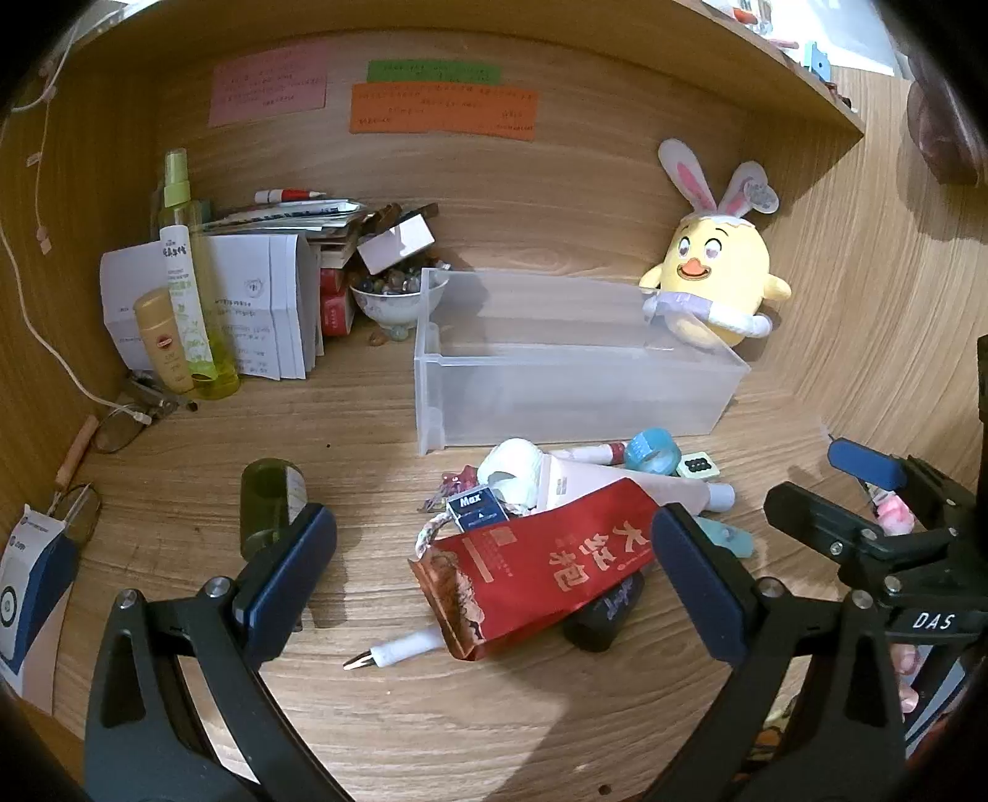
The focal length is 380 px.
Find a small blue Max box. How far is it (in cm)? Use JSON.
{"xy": [479, 506], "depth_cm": 20.9}
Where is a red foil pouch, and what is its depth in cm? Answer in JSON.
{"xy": [544, 568], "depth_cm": 16.0}
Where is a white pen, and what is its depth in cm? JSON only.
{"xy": [396, 651], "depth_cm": 14.1}
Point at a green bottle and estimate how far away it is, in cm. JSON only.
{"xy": [269, 500], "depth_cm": 15.9}
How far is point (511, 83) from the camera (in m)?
0.318
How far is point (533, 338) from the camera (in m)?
0.396
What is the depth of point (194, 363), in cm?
25.2
